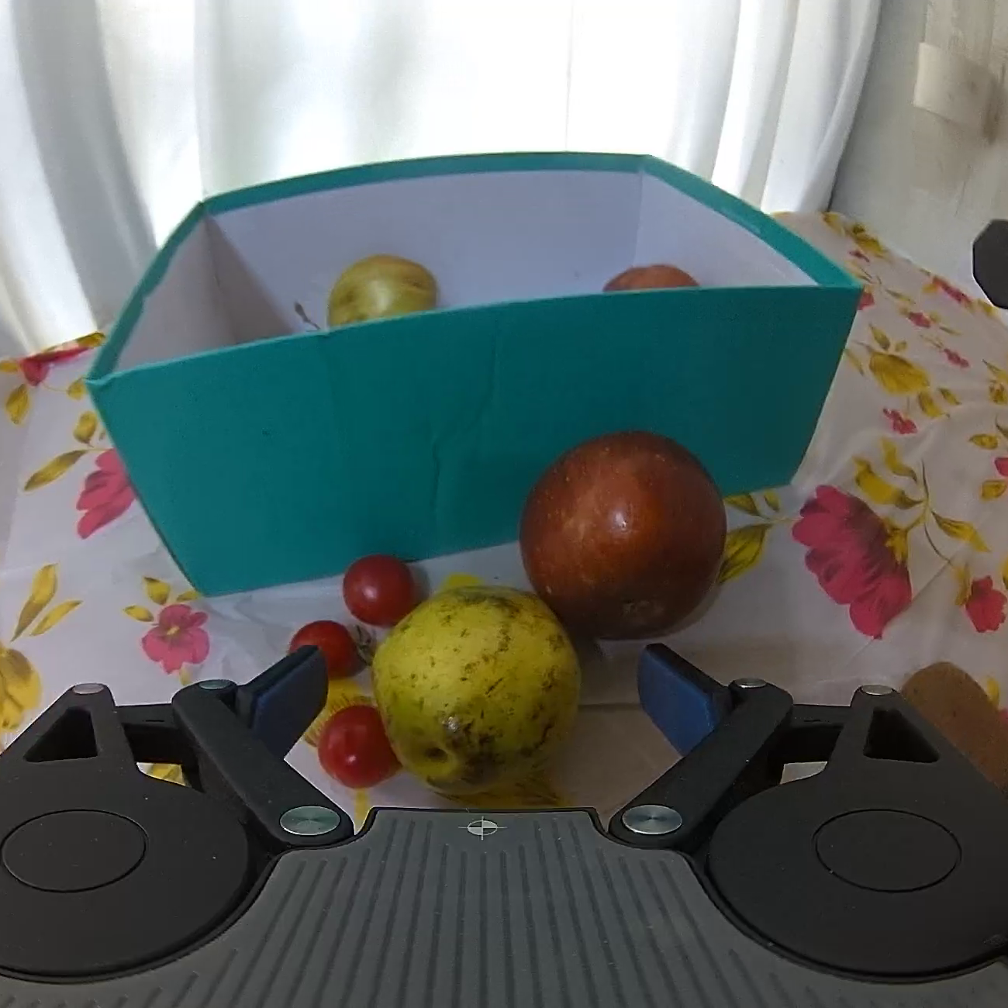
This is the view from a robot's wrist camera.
If the robot must push one through a tight opening, which is the riskier choice, the speckled yellow fruit near [476, 677] or the teal box near [282, 450]?
Answer:
the teal box
To tow the floral cloth near [933, 529] closer to the centre of the photo, which side of it should the rope be tied to, left or right?
Answer:
left
Imagine arms parked at each side of the frame. Which arm, right or left, would need to stretch less to reach the teal box near [282, 450]?
Answer:
left
If a slot were cut just big enough for the speckled yellow fruit near [476, 677] to pass through lying flat, could the teal box near [282, 450] also pass through it?
Answer:
no
